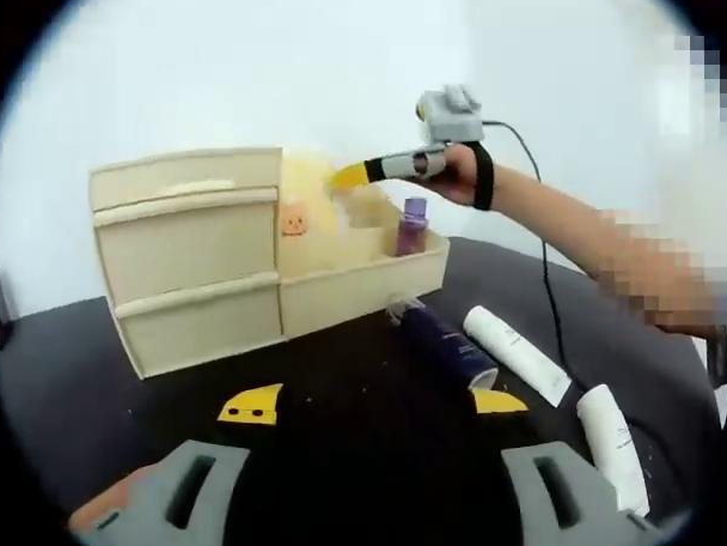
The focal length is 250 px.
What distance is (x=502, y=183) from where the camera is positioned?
228 millimetres

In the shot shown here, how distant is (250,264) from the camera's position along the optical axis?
0.162m

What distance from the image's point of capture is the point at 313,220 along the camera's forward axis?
0.991ft

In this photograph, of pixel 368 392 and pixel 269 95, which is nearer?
pixel 368 392

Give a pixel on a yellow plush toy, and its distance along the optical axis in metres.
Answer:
[307,204], 0.296 metres

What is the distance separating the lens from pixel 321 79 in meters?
0.323

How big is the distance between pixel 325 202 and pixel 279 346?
0.626 feet

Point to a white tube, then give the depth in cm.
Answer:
[517, 353], 16.6 cm

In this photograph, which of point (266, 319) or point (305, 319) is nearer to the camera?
point (266, 319)

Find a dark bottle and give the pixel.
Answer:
(445, 344)

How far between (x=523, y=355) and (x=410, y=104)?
1.691ft

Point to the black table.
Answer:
(56, 359)

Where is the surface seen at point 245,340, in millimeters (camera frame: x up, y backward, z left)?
(-52, -177, 92)

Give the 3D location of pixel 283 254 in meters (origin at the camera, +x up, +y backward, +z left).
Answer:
(0.018, -0.243, 0.079)

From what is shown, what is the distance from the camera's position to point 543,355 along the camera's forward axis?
0.167 metres

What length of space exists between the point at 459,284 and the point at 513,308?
0.088 meters

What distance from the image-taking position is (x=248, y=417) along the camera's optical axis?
0.075 meters

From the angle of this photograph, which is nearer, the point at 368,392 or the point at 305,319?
the point at 368,392

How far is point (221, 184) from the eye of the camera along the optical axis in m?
0.130

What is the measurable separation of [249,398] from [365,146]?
1.456 ft

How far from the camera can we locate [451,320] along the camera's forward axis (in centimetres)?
24.6

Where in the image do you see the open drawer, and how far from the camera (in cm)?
(361, 275), 22.8 cm
